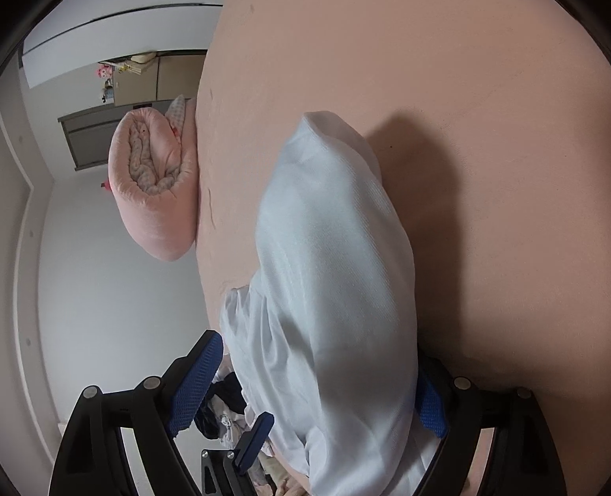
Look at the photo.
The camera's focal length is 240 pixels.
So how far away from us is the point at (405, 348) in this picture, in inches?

~3in.

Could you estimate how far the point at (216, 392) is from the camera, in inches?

~17in.

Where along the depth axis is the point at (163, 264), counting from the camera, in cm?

~214cm.

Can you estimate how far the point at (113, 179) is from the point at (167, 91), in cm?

~118cm.

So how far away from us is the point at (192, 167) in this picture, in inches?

~33in.

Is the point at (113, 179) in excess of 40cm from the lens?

Yes.

